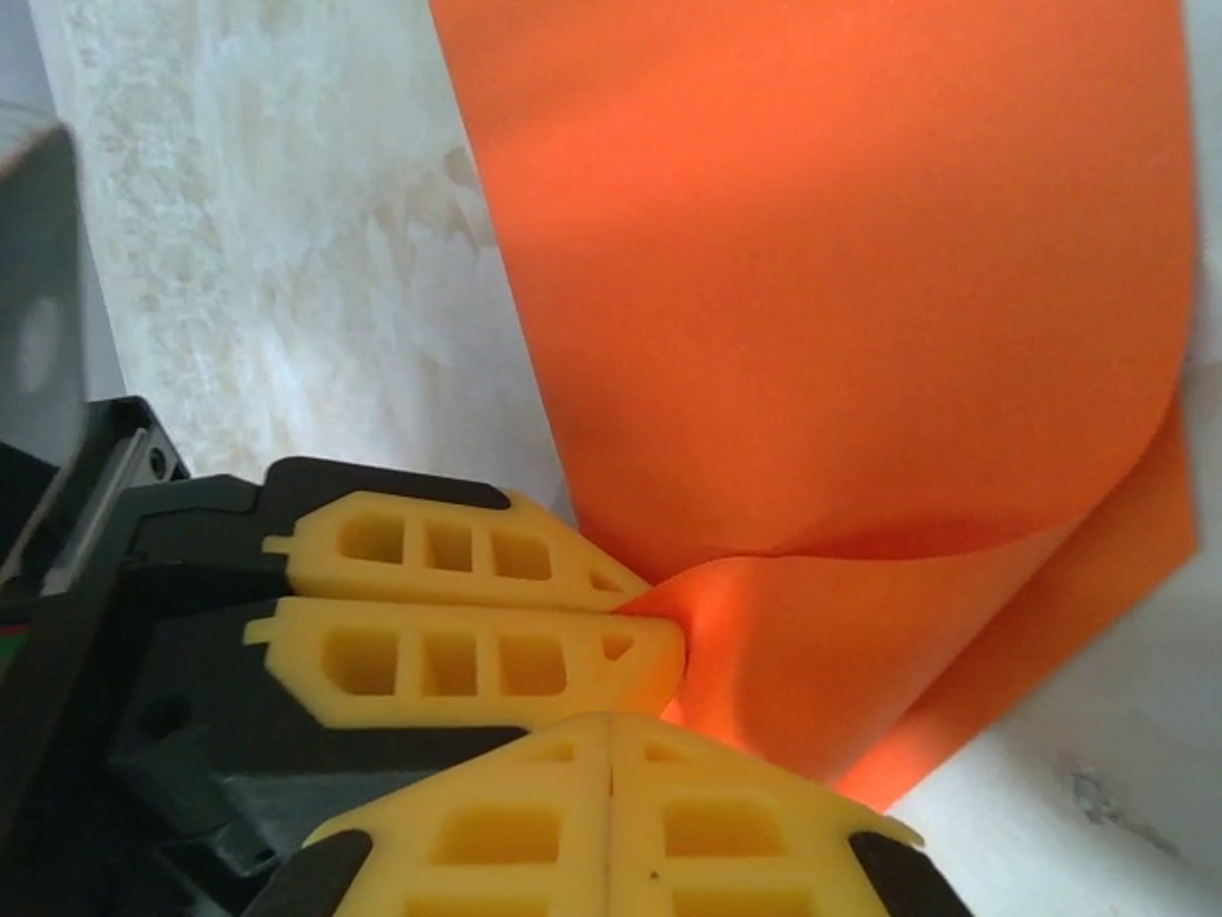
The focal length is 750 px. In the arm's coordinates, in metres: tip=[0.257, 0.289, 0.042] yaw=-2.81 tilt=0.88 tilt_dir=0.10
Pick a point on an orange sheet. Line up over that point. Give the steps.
Orange sheet: pixel (850, 258)
Where the gripper would land: (746, 679)
Gap right in the picture: about 0.008 m
Gap up in the picture: about 0.058 m
Picture right, in the arm's axes = (cos(yaw), sin(yaw)) = (cos(-2.81), sin(-2.81)) = (-0.946, -0.326)
Picture up, in the arm's axes = (-sin(yaw), cos(yaw)) = (0.326, -0.946)
Move = gap right * picture right + gap up * picture up = 0.008 * (-0.946, -0.326) + 0.058 * (0.326, -0.946) = (0.011, -0.057) m
New position = tip + move = (0.257, 0.289) + (0.011, -0.057) = (0.268, 0.232) m
Length of the move = sqrt(0.011^2 + (-0.057)^2) = 0.058 m
Lined up before the move (within 0.02 m)? 0.058 >= 0.02, so no
